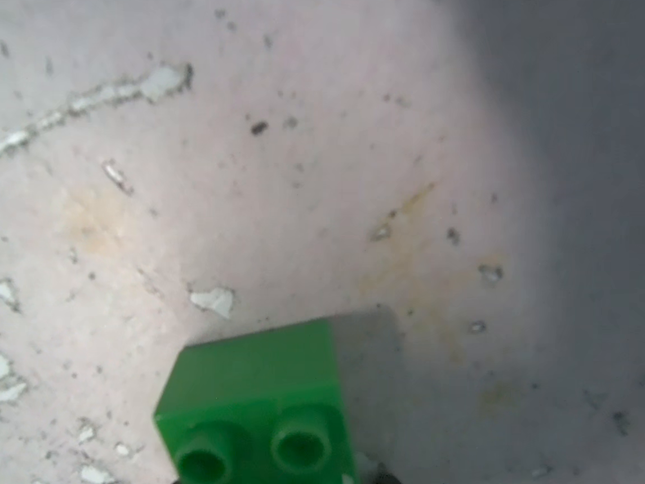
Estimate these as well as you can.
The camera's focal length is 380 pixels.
(1) Report the depth value at the point at x=526, y=322. (in mm) Use a full sentence.
Solution: From where the picture was taken, the point at x=526, y=322 is about 83 millimeters away.
(2) Report the depth value at the point at x=239, y=41. (in mm) Use a full sentence.
Solution: From where the picture was taken, the point at x=239, y=41 is about 63 millimeters away.
(3) Report the depth value at the point at x=141, y=438. (in mm) Use a full sentence.
Solution: From where the picture was taken, the point at x=141, y=438 is about 83 millimeters away.
(4) Report the depth value at the point at x=578, y=61. (in mm) Use a full sentence.
Solution: From where the picture was taken, the point at x=578, y=61 is about 70 millimeters away.
